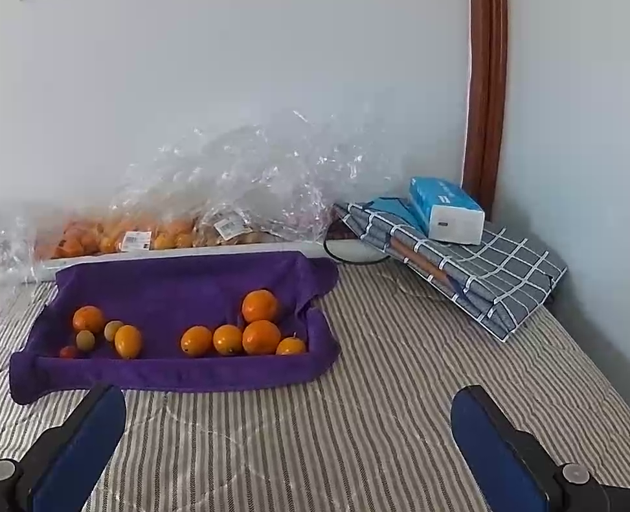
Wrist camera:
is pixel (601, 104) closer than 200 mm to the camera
Nope.
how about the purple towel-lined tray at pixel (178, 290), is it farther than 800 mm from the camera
Nope.
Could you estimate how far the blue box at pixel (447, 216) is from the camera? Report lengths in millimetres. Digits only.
584
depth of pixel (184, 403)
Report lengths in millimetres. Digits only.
375
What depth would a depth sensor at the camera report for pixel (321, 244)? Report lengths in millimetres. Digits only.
586
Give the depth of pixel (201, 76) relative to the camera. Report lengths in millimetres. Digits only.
590
